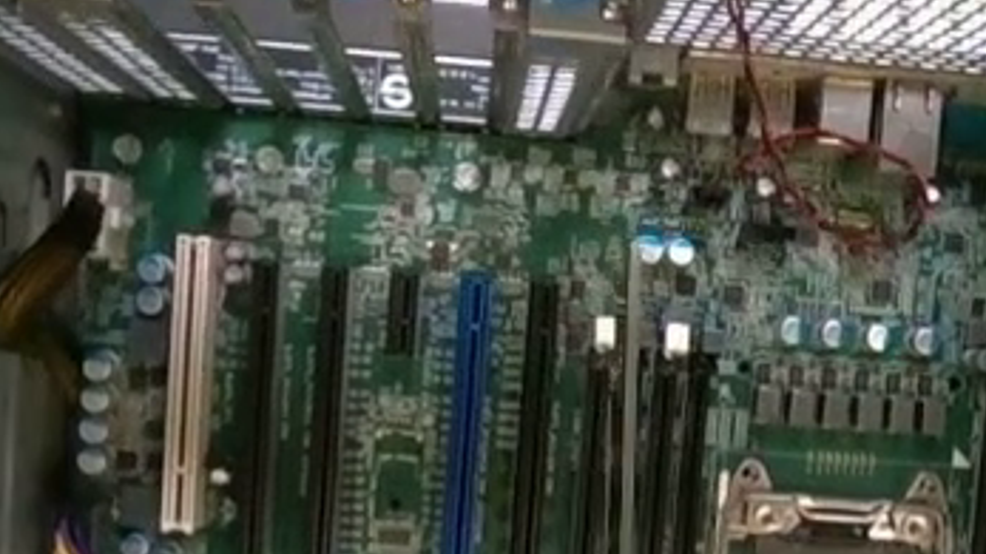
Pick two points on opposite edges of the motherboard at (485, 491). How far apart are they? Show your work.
True size: about 27.7 cm
Edge pixels: (74, 504), (974, 477)
Size in the image = sqrt((974 - 74)^2 + (504 - 477)^2) = 900 px
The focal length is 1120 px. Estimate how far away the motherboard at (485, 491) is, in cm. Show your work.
Distance from the camera = focal length * true size / size in the image = 1120 * 27.7 / 900 = 34.5 cm
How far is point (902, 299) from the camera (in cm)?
34.5
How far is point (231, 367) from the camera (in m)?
0.334
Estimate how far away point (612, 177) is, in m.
0.338
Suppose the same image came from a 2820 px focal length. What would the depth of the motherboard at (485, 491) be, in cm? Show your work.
Distance from the camera = focal length * true size / size in the image = 2820 * 27.7 / 900 = 86.8 cm
